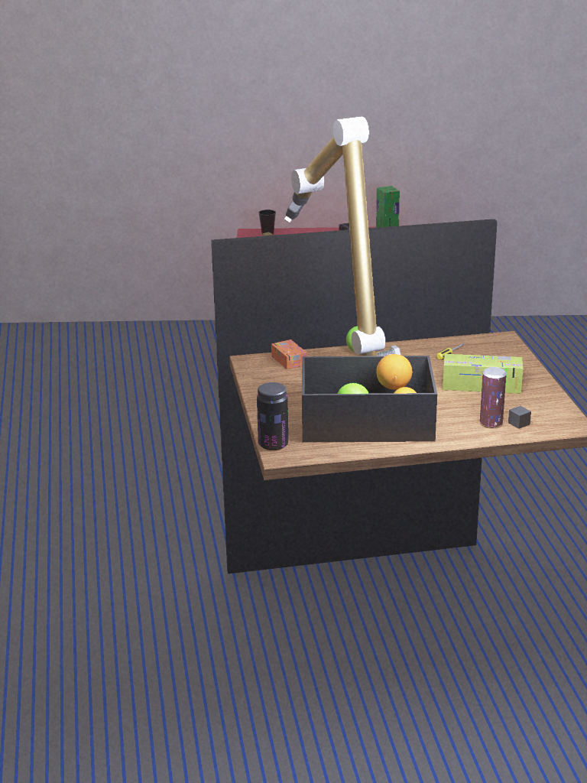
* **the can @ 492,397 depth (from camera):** 2.73 m
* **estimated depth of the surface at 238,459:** 3.53 m
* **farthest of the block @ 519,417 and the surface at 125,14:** The surface at 125,14
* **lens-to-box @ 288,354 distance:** 3.05 m
